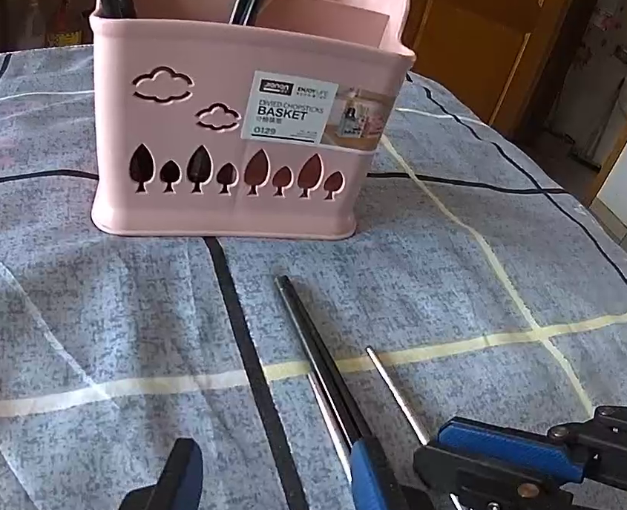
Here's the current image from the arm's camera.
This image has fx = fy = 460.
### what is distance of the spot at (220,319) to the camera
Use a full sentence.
The spot at (220,319) has a depth from the camera of 188 mm.

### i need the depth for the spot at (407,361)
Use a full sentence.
The z-distance from the camera to the spot at (407,361) is 198 mm.

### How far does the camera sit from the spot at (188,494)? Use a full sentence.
From where the picture was taken, the spot at (188,494) is about 96 mm away.

